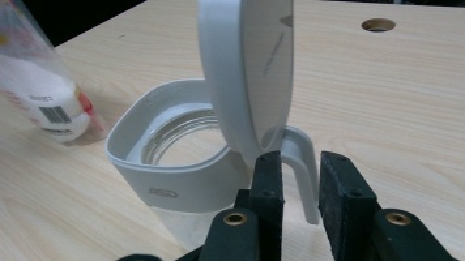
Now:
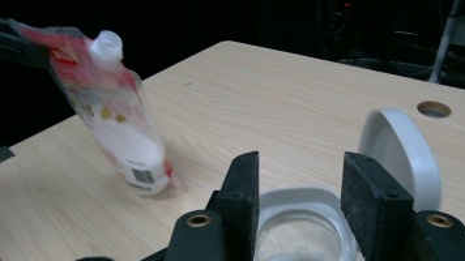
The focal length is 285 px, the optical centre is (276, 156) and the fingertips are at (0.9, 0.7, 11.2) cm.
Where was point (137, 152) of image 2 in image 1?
[41, 86]
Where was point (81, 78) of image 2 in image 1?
out of view
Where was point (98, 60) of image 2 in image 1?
out of view
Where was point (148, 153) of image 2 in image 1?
[55, 87]
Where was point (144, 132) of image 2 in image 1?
[45, 65]
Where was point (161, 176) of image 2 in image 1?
[78, 114]
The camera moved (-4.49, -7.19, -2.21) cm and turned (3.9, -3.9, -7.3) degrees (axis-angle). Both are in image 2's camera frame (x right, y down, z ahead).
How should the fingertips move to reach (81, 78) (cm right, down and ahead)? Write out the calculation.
Same point in image 1: out of view, so can't triangulate
Depth ≈ 27.4 cm
Right of the camera ≈ -19.0 cm
Down from the camera ≈ -7.5 cm
Offset = (right, down, depth) - fingertips = (-19.0, -7.5, 27.4) - (0.9, 0.7, 11.2) = (-19.9, -8.2, 16.2) cm
Between the fingers? no
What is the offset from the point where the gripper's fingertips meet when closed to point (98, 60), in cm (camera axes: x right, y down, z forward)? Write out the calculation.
Same point in image 1: out of view, so can't triangulate
Depth ≈ 23.2 cm
Right of the camera = (x - centre x) · depth / focal length = (98 - 276) · 23.2 / 285 = -14.5 cm
Down from the camera = (y - centre y) · depth / focal length = (60 - 156) · 23.2 / 285 = -7.8 cm
Offset = (right, down, depth) - fingertips = (-14.5, -7.8, 23.2) - (0.9, 0.7, 11.2) = (-15.4, -8.5, 12.0) cm
Between the fingers? no
